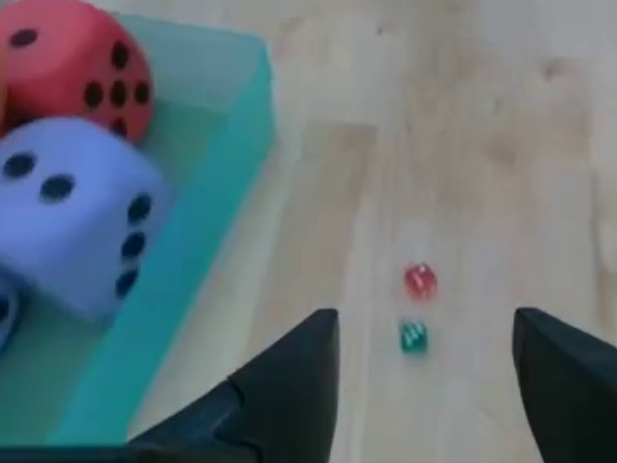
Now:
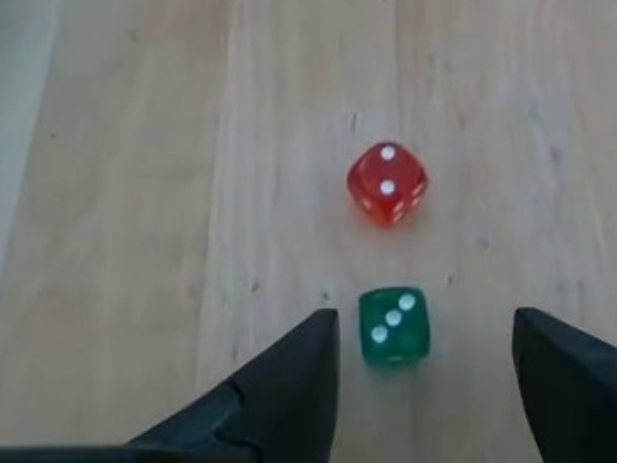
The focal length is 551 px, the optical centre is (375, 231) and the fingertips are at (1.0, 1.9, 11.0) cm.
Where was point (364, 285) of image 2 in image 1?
[403, 322]
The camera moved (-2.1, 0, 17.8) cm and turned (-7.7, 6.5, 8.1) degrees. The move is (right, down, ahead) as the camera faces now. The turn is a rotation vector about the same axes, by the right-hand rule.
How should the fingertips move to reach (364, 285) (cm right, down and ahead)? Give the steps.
In image 1: (403, 322)
Lens distortion: too large to triangulate
Estimated depth: about 11.6 cm
Right of the camera = (x - centre x) * depth / focal length = (364 - 375) * 11.6 / 551 = -0.2 cm
Down from the camera = (y - centre y) * depth / focal length = (285 - 231) * 11.6 / 551 = 1.1 cm
Offset = (right, down, depth) - fingertips = (-0.2, 1.1, 11.6) - (1.0, 1.9, 11.0) = (-1.2, -0.8, 0.6) cm
If I closed now, would that point be between the fingertips? maybe
